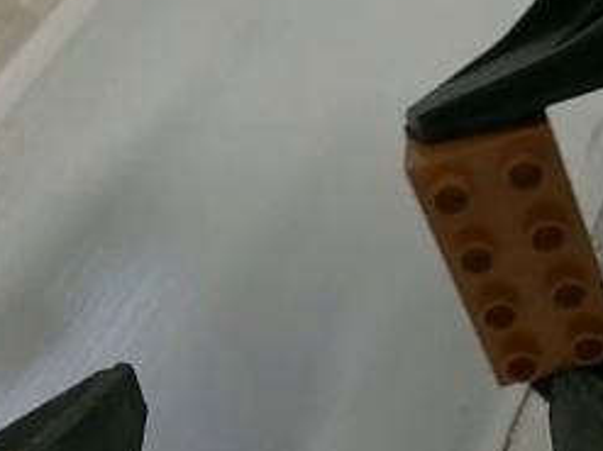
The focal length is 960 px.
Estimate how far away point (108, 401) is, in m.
0.135
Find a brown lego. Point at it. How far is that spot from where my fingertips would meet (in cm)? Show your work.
Where the fingertips would meet: pixel (341, 393), depth: about 14.9 cm
Brown lego: pixel (499, 201), depth: about 20.2 cm
Forward = object depth - fingertip depth = 20.2 - 14.9 = 5.3 cm
Right of the fingertips: about 3.1 cm
Down from the fingertips: about -3.4 cm
Total distance = sqrt(forward^2 + right^2 + down^2) = sqrt(5.3^2 + 3.1^2 + (-3.4)^2) = 7.0 cm
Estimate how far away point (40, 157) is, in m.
0.276
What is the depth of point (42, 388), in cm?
27.1
